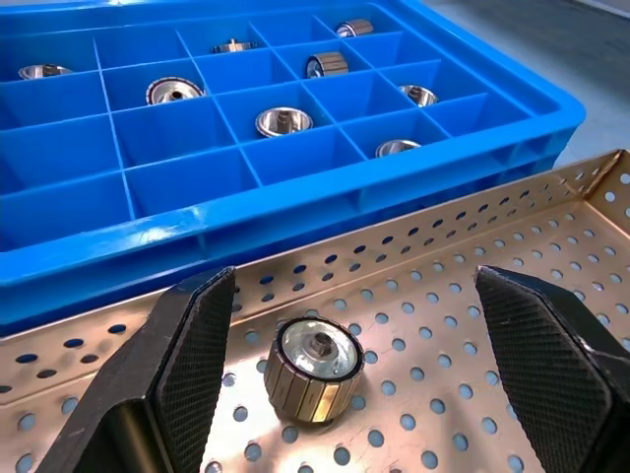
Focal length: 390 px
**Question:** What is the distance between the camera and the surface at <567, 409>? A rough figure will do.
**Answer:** ~7 cm.

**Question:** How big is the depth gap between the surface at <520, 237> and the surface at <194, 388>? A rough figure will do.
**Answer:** ~15 cm.

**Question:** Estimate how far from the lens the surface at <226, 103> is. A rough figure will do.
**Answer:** ~22 cm.

